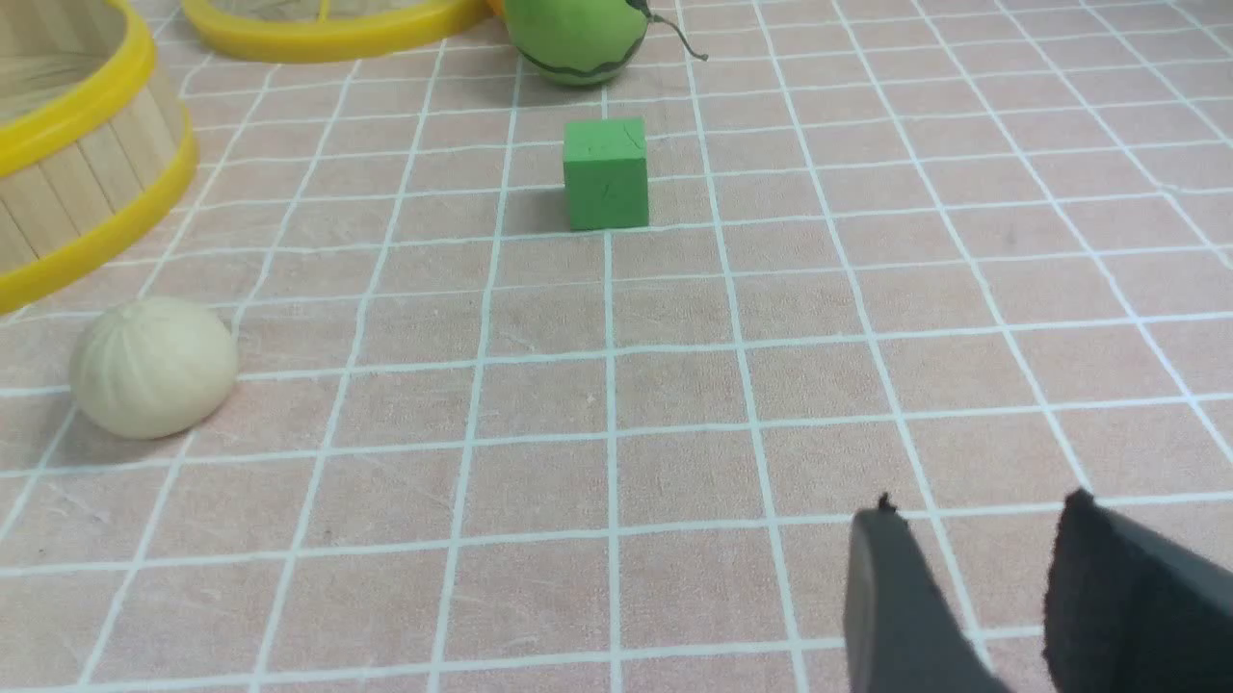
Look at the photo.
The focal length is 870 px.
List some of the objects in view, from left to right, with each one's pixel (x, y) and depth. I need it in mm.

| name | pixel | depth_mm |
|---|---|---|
| yellow wooden basket | [97, 145] | 366 |
| white round object | [151, 368] | 287 |
| green cube | [605, 163] | 359 |

